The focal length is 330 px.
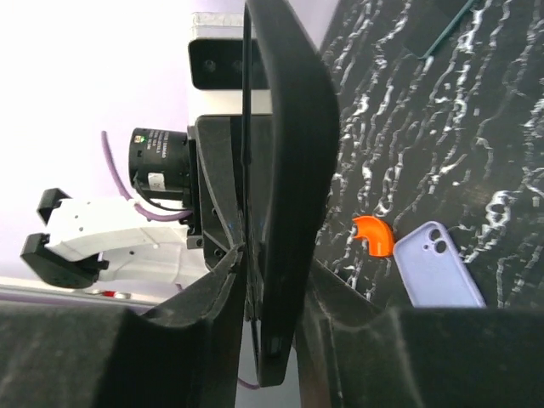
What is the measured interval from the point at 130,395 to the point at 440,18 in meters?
0.628

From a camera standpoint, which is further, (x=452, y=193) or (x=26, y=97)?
(x=26, y=97)

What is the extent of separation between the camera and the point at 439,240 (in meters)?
0.414

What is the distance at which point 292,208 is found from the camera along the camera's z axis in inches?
2.65

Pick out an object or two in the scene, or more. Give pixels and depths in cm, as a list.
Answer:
- thick curved slab (293,127): 5.8 cm

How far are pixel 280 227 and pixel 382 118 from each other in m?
0.542

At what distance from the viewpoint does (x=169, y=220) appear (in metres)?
0.361

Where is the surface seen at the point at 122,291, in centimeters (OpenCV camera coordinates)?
(-37.2, 21.0, 82.3)

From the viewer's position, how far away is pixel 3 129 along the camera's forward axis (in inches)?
24.64

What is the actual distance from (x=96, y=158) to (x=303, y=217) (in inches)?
29.57

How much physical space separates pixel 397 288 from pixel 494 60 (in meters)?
0.317

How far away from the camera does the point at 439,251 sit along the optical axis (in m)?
0.411

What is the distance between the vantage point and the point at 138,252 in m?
0.481

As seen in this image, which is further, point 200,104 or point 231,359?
point 200,104

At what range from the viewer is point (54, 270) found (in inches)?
16.33

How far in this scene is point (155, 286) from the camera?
33.54 inches

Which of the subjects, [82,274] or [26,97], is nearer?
[82,274]

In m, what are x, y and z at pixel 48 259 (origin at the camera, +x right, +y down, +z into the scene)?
(-0.267, 0.062, 0.393)
